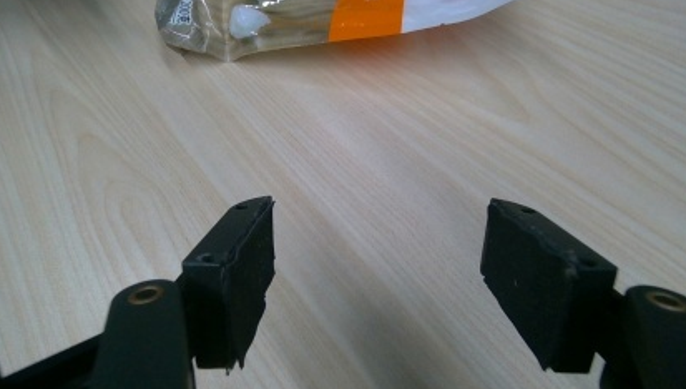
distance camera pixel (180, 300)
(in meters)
0.062 m.
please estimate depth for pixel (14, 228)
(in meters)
0.163 m.
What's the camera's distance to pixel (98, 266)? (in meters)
0.152 m.
